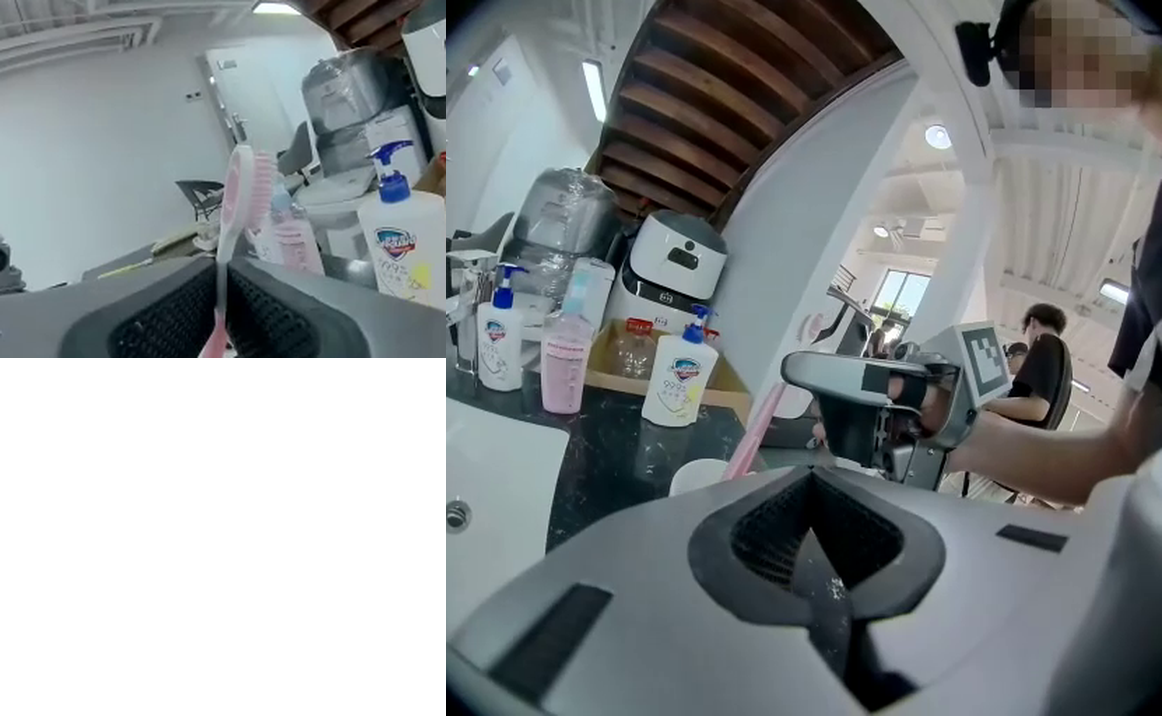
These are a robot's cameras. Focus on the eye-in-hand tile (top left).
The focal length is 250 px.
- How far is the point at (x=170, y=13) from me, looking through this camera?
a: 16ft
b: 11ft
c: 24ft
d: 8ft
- d
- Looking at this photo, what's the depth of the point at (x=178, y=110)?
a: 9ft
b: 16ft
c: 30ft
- a
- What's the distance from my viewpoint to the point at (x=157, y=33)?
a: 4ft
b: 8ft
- b
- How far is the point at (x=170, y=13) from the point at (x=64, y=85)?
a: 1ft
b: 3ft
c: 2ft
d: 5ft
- d
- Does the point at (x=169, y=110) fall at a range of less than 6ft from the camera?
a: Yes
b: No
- b
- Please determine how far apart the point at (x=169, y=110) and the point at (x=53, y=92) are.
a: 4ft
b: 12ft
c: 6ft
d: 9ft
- a
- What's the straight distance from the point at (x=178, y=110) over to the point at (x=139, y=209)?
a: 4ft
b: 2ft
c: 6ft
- a
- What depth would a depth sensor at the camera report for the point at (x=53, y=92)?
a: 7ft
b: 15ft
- a
